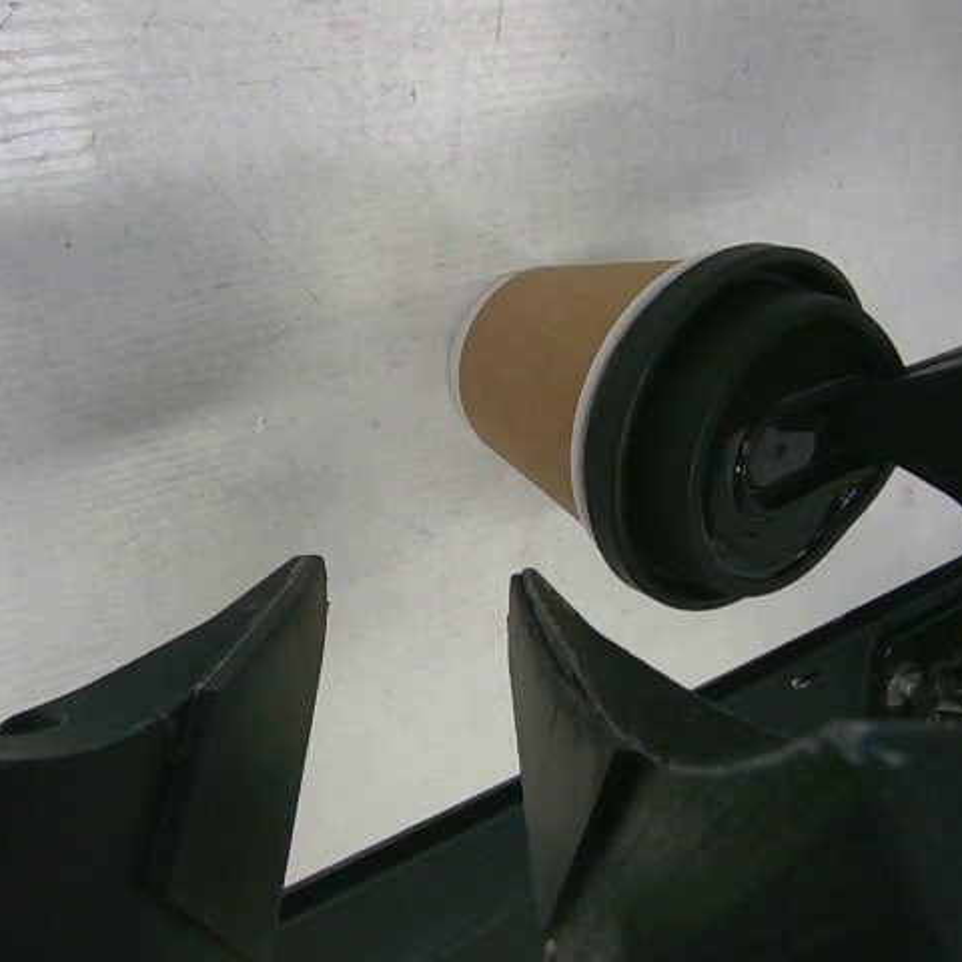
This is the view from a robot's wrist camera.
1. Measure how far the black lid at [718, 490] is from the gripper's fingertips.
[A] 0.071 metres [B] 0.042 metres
[A]
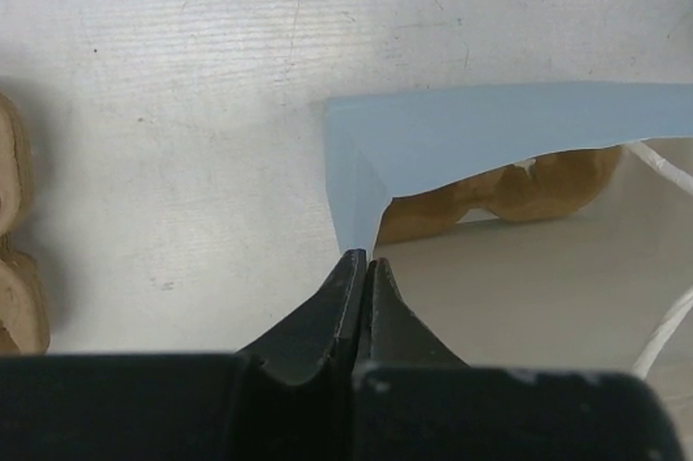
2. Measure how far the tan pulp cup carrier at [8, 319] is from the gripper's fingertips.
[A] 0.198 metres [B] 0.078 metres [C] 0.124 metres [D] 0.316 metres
[D]
